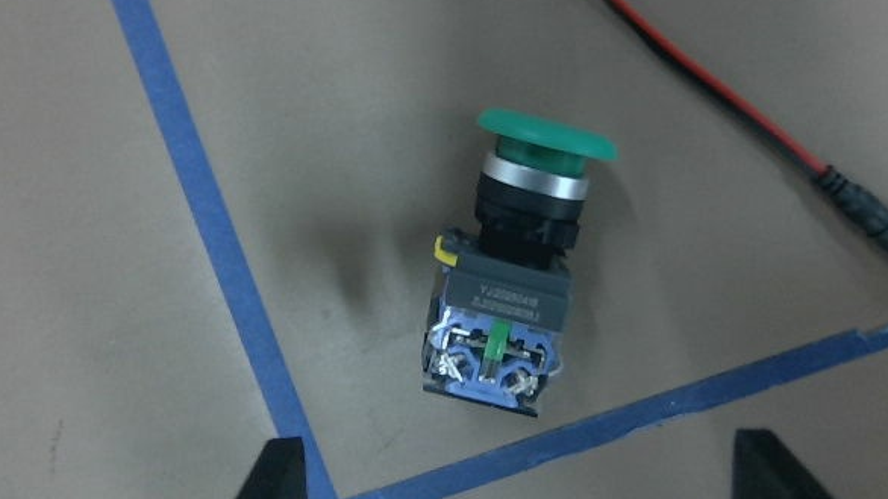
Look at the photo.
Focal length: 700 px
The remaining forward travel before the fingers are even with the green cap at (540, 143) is 2.4 cm.
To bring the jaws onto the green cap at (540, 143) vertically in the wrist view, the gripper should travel 6.9 cm up.
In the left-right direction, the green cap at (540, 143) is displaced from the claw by 0.8 cm to the right.
